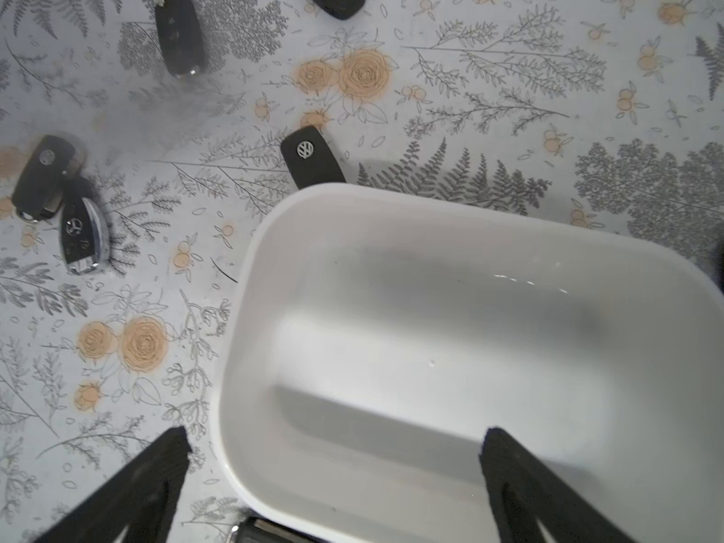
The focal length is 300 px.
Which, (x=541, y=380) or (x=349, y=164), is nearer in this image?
(x=541, y=380)

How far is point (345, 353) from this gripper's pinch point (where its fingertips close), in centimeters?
11.9

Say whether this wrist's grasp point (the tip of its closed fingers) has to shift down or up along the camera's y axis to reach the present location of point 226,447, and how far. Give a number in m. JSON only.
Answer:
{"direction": "down", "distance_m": 0.036}

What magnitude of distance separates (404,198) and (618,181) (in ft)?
0.583

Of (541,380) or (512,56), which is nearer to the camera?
(541,380)

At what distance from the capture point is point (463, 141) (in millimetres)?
243

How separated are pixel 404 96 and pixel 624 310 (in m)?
0.210

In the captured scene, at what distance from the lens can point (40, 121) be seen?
0.808 feet

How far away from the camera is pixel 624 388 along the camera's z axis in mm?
213

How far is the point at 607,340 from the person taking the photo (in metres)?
0.218

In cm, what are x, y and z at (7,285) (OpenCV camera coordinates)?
(-29.6, 1.1, 22.5)

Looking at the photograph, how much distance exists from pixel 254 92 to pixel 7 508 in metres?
0.354

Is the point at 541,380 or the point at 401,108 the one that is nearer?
the point at 541,380

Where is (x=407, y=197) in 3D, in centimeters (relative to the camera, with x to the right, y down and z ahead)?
(2.4, -3.8, 16.9)

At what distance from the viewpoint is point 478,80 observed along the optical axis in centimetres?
25.1

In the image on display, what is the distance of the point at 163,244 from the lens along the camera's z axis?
0.231 meters

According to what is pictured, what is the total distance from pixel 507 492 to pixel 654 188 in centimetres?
25.2

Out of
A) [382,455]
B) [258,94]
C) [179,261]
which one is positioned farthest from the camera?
[258,94]

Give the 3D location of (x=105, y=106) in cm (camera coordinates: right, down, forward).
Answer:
(-22.8, -13.7, 24.8)

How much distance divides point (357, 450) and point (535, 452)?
4.47 inches

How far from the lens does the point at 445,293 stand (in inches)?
8.66

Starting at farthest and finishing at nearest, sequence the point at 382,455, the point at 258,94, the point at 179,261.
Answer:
the point at 258,94 > the point at 179,261 > the point at 382,455

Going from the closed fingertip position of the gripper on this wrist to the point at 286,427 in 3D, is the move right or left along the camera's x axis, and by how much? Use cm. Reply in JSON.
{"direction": "left", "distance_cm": 4.5}

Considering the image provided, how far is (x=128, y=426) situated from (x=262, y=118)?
24.7 centimetres

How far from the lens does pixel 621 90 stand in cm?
25.0

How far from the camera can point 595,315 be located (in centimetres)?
22.0

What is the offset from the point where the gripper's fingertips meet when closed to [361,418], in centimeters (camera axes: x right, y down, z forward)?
(0.7, 4.3, 11.3)
